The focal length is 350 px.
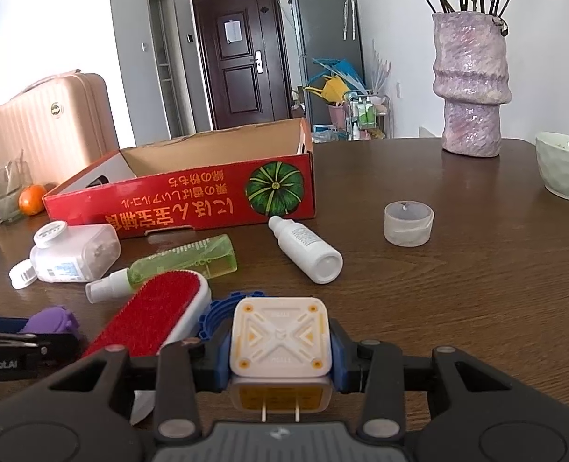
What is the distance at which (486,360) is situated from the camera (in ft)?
0.560

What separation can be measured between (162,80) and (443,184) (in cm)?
369.7

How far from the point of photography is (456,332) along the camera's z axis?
19.5cm

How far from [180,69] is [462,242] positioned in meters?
4.230

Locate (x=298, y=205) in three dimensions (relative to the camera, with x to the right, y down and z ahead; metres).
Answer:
(0.014, -0.026, 0.355)

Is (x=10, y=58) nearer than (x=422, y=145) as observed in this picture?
No

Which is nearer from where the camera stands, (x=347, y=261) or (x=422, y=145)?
(x=347, y=261)

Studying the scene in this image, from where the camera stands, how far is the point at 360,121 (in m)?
1.881

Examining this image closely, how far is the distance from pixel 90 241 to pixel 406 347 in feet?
0.941

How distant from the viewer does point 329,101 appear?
2.626 m

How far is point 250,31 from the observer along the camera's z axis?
417.0 centimetres

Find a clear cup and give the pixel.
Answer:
(408,223)

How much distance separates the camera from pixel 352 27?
260.9 centimetres

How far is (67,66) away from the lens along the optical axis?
7.757 ft

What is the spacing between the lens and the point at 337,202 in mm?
394

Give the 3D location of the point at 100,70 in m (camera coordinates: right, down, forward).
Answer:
(-1.542, -1.372, 2.407)

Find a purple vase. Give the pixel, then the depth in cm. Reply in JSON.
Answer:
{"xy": [469, 94], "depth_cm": 45.3}

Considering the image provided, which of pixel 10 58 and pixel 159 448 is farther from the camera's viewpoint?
pixel 10 58

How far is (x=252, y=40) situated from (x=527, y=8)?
14.488 ft

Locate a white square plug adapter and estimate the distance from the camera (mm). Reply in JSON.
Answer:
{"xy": [281, 335], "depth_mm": 120}
